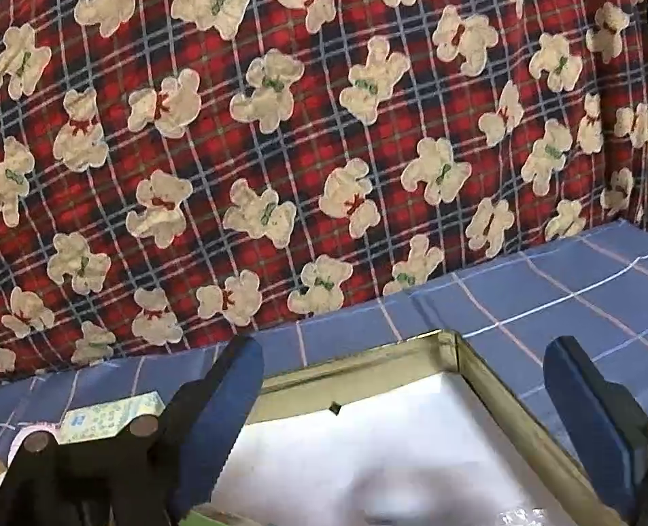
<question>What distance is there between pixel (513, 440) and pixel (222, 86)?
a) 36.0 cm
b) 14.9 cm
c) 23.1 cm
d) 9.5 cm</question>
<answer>a</answer>
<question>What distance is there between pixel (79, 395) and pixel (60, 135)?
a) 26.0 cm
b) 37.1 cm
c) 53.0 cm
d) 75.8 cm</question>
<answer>a</answer>
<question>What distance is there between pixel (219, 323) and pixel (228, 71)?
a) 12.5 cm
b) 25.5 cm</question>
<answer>b</answer>
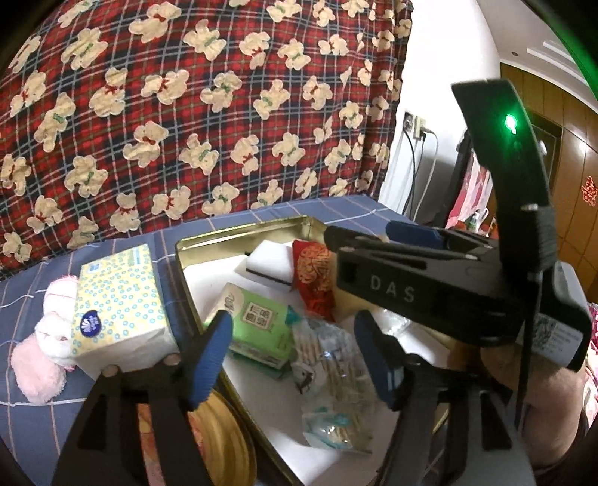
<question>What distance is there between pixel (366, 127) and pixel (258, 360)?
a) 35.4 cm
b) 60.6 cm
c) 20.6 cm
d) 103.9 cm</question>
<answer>b</answer>
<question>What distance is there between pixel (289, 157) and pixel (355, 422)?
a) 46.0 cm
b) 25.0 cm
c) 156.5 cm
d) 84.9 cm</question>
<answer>a</answer>
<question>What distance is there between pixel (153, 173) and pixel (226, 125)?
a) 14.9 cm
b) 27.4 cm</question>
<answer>a</answer>
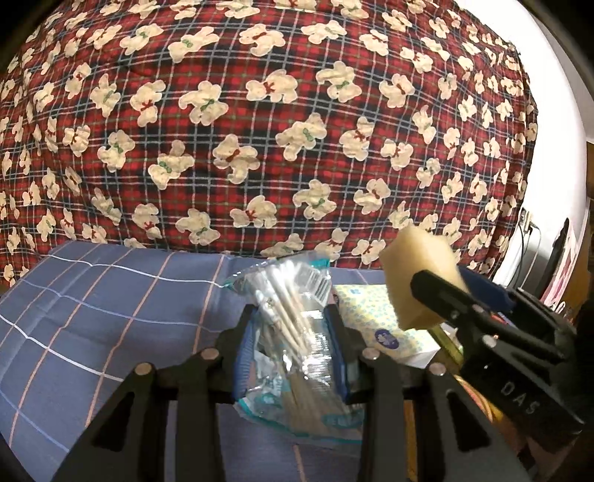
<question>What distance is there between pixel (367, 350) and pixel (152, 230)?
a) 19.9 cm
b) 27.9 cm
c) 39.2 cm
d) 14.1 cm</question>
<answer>c</answer>
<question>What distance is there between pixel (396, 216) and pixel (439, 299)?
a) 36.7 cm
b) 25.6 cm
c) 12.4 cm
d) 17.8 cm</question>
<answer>a</answer>
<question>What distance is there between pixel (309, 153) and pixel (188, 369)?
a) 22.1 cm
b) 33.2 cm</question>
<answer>b</answer>
